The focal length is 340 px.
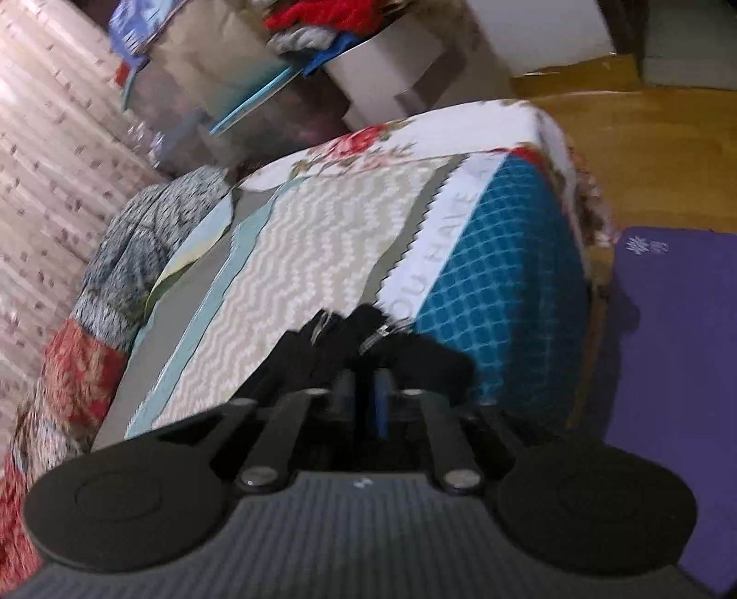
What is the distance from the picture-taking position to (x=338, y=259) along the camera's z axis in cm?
31.4

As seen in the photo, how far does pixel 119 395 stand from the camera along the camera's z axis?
608mm

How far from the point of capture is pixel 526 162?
25.6 centimetres

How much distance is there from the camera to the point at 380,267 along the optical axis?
0.895 feet

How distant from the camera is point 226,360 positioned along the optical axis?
354 mm

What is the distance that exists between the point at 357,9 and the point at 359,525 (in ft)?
1.856

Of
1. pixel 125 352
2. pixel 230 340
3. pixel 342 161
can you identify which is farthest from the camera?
pixel 125 352

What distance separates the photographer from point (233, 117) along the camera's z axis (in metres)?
0.692

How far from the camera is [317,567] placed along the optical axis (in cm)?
3.5

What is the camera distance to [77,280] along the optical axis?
107.9 centimetres

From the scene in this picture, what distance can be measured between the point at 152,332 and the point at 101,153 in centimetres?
102.9

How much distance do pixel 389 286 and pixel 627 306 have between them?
2.182 ft

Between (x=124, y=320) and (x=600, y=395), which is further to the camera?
(x=124, y=320)

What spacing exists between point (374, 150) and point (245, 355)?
0.952ft

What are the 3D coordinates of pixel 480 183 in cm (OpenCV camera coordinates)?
(10.0, -9.3, 26.3)

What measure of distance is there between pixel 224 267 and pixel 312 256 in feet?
0.809

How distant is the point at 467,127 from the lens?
1.059ft

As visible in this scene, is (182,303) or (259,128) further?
(259,128)

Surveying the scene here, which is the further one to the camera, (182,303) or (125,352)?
(125,352)

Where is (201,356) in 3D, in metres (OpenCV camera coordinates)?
(-0.207, 0.081, 0.409)

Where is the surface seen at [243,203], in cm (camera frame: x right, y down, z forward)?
(-24.0, -18.6, 66.3)

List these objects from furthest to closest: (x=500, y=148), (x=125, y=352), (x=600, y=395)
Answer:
(x=125, y=352)
(x=600, y=395)
(x=500, y=148)

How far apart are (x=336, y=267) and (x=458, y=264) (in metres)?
0.117
